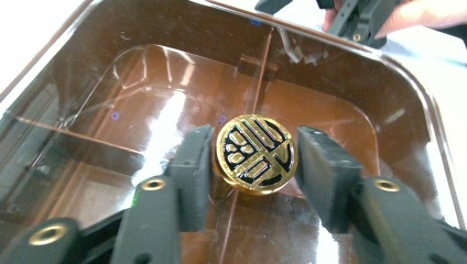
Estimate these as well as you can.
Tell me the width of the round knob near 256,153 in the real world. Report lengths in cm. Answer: approx. 3.1 cm
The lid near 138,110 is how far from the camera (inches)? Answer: approx. 7.4 in
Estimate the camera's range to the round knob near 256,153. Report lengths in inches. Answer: approx. 3.6 in
